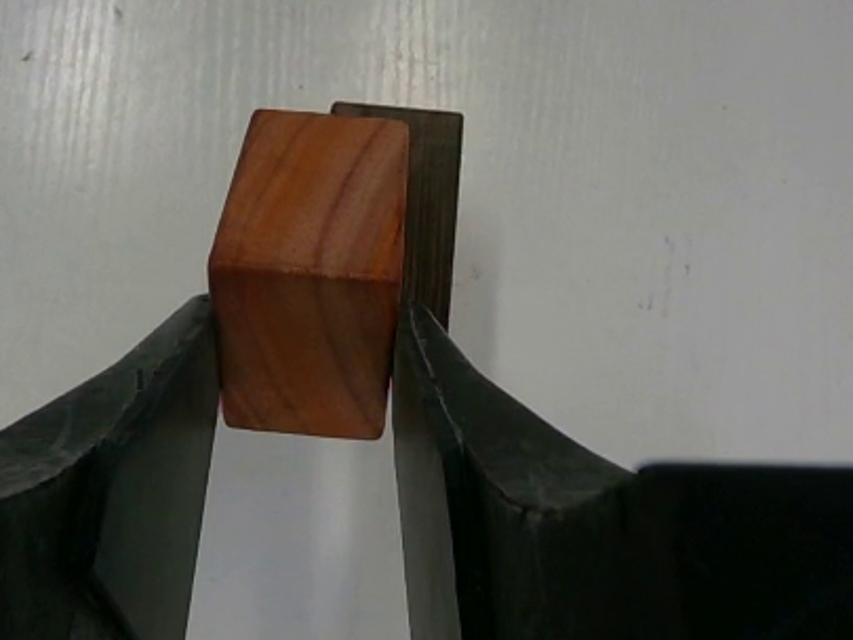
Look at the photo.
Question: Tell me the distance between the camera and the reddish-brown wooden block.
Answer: 12.5 centimeters

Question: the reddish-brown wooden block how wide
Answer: 2.9 centimeters

